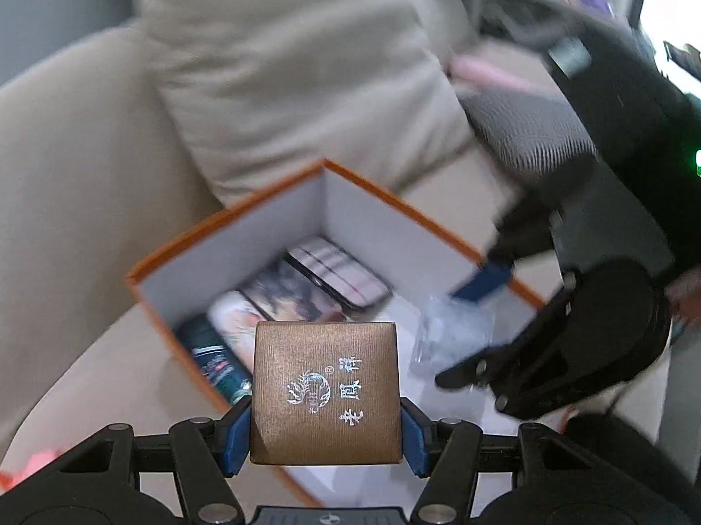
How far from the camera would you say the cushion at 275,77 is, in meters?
I'd say 0.338 meters.
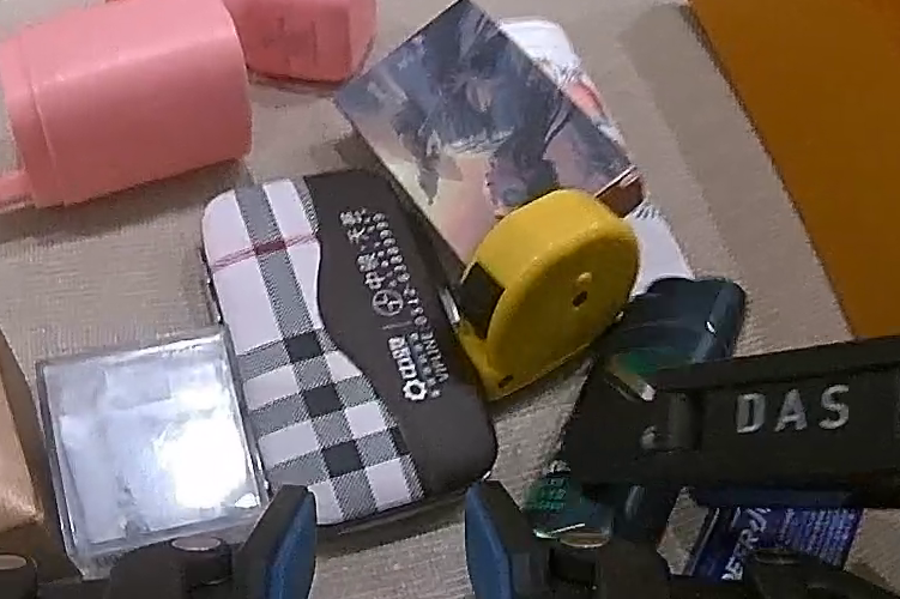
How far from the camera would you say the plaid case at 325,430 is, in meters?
I'd say 0.210 meters.
